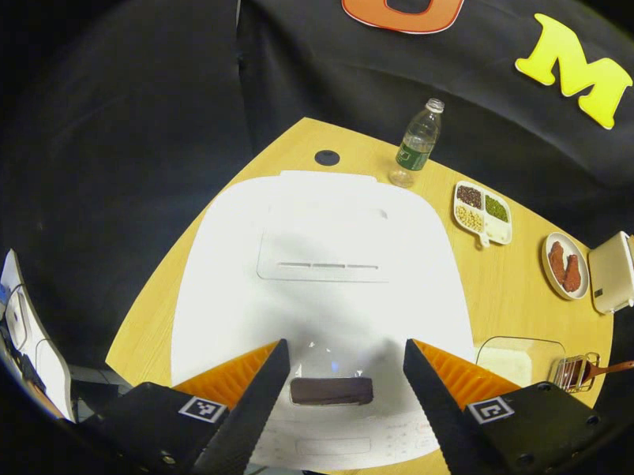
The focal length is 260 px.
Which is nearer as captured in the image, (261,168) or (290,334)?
(290,334)

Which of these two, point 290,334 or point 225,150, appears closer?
point 290,334

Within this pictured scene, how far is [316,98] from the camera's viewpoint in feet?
1.97

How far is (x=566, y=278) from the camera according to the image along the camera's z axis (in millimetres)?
338

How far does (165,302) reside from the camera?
31.5 cm

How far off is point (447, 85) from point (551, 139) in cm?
31.6

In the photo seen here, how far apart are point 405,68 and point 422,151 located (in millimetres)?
294

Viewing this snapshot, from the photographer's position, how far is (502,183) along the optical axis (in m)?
0.56

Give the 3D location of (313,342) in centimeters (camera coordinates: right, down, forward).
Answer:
(-0.4, 7.9, 15.4)

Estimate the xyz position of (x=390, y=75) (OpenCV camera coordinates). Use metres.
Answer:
(0.159, -0.451, 0.473)

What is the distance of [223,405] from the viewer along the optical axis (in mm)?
72

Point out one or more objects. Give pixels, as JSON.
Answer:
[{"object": "white rice cooker", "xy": [325, 271]}, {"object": "wooden spoon", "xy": [609, 366]}, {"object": "holder", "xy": [572, 372]}]

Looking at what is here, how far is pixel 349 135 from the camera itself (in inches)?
21.85

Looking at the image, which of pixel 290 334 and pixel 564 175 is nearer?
pixel 290 334

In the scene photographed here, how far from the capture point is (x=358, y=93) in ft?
1.79

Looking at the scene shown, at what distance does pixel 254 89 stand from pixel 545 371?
1057mm

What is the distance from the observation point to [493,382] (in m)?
0.08

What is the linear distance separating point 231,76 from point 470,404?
2.734 feet
